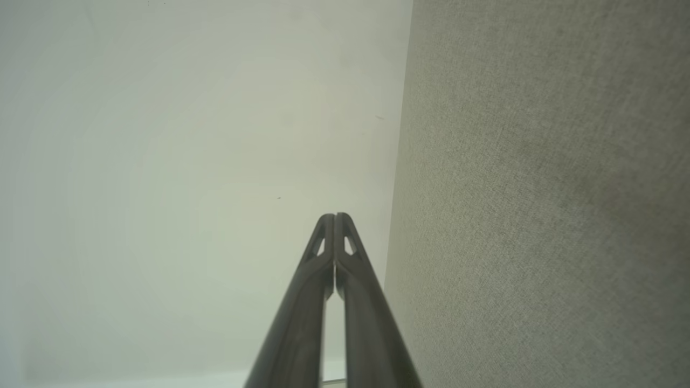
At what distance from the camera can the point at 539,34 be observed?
0.456ft

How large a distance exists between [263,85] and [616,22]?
1.560 feet

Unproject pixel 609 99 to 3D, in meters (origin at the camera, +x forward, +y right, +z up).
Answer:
(0.108, 0.113, 0.050)

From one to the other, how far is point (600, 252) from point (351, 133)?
0.457 m

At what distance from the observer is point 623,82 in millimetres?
102

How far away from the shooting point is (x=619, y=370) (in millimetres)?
110

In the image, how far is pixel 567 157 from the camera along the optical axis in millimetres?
129

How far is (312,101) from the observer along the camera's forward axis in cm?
49.0

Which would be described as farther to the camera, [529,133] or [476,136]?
[476,136]

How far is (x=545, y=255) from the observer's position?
0.483 feet

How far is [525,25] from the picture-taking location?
148 millimetres

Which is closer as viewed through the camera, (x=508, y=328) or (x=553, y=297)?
(x=553, y=297)

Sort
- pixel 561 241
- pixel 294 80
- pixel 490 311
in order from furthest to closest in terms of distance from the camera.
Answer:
pixel 294 80
pixel 490 311
pixel 561 241

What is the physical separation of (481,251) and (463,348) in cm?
9.9

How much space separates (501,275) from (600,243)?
7.4 centimetres

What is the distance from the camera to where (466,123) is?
220 millimetres

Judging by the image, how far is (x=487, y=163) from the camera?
0.632 ft

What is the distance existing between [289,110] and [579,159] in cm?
46.0

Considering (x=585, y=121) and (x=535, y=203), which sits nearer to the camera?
(x=585, y=121)

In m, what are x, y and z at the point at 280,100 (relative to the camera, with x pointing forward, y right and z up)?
(0.483, -0.121, 0.211)

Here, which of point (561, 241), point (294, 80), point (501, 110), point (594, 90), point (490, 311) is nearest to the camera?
point (594, 90)

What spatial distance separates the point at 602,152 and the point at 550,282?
0.239 ft

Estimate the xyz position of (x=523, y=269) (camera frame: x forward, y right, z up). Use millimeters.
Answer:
(164, 111, -34)
